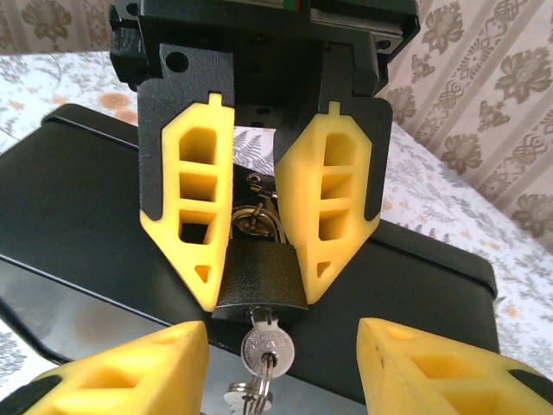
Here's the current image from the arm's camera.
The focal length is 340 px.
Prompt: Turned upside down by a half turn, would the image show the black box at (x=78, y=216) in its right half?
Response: Yes.

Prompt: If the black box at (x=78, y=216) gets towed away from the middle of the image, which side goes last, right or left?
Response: Right.

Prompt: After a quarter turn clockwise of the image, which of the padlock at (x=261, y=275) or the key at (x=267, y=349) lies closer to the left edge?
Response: The key.

